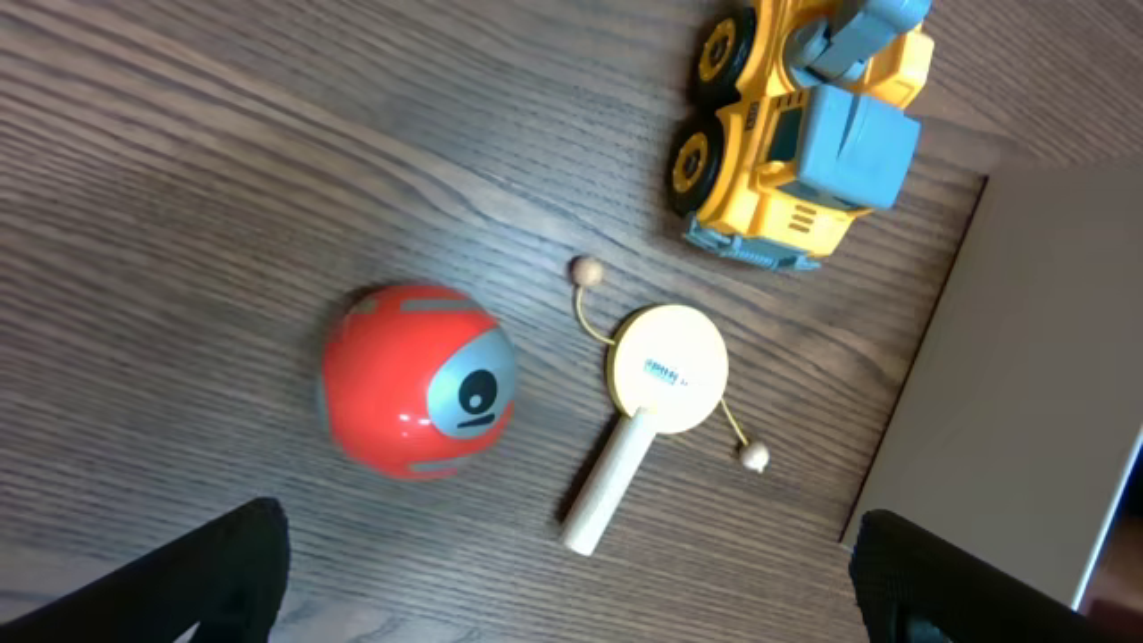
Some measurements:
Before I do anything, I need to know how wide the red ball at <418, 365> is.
approximately 5.3 centimetres
